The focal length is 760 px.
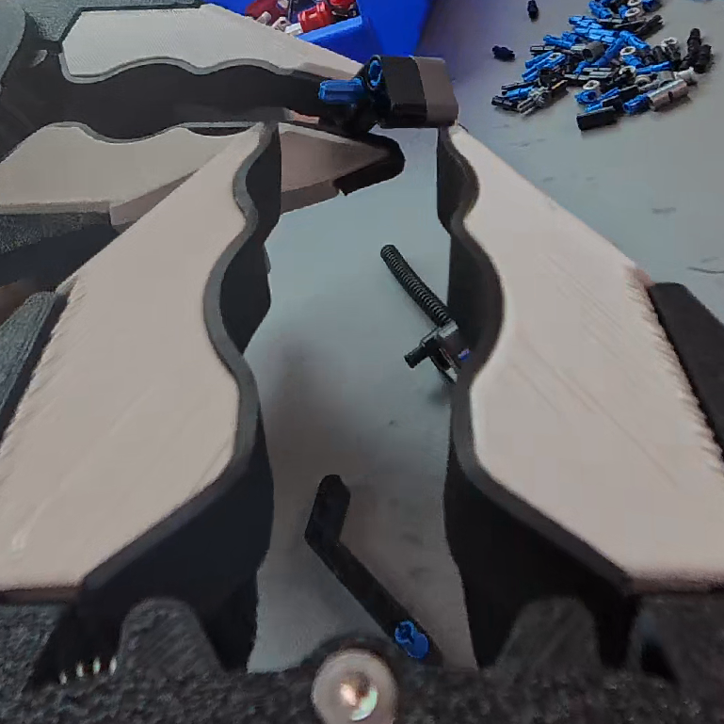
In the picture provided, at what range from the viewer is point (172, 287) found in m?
0.094

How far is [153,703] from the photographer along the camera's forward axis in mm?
57

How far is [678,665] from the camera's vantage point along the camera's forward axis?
2.50 inches

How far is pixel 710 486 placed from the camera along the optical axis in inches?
2.92

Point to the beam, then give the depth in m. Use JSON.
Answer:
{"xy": [404, 86], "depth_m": 0.139}

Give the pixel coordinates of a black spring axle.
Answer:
[428, 306]

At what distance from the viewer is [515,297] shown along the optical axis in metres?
0.093
